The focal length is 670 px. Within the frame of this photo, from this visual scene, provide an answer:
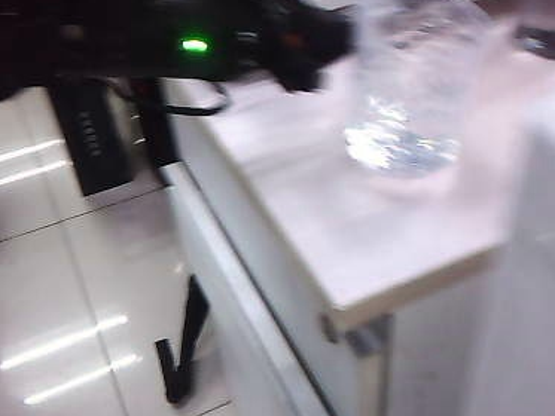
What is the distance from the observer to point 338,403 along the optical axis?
1.738 ft

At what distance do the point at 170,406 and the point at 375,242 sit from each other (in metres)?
0.881

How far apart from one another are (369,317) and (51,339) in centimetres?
107.0

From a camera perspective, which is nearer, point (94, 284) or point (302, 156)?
point (302, 156)

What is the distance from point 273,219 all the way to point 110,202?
4.000ft

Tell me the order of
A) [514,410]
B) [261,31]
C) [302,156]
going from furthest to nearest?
[302,156] → [261,31] → [514,410]

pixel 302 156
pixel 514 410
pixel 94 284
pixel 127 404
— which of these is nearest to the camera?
pixel 514 410

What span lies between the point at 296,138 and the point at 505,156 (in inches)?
6.03

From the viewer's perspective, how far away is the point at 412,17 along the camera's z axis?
41.4 centimetres

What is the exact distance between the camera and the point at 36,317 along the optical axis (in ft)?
4.533

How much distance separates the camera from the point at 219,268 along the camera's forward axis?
0.693 m

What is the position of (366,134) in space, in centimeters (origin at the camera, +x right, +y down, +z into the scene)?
(6.1, -5.0, 45.8)

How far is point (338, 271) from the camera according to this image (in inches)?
16.52

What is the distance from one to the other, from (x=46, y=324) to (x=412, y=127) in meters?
1.120

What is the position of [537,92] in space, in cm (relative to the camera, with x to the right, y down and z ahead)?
(20.8, -9.2, 54.1)

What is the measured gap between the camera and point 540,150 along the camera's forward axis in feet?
0.628

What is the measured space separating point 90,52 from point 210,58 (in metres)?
0.070

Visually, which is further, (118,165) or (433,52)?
(118,165)

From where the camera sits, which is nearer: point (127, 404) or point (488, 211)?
point (488, 211)

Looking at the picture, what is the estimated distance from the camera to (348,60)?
1.945 ft

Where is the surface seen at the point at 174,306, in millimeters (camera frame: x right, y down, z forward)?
(-208, 201, 1374)

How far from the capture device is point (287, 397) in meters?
0.592

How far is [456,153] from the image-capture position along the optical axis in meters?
0.494
